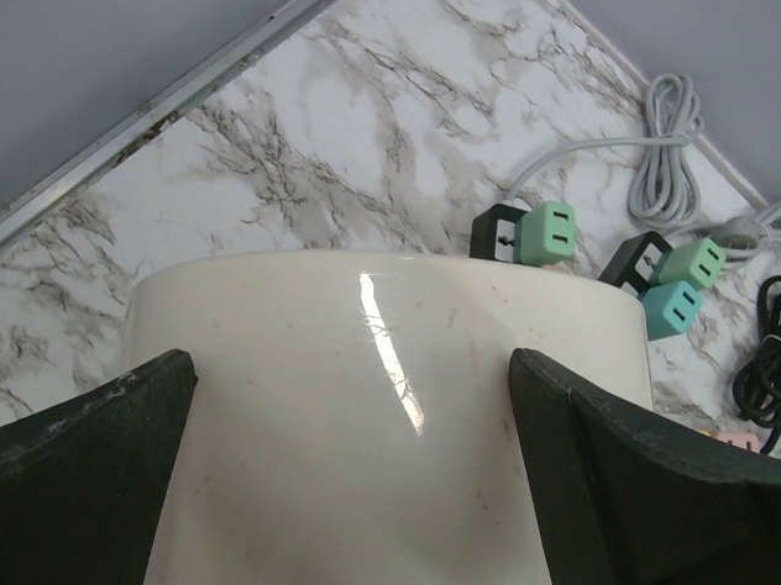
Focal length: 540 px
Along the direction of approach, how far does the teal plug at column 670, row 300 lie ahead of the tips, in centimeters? 17.3 cm
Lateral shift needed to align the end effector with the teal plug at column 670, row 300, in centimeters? Right: 22.9 cm
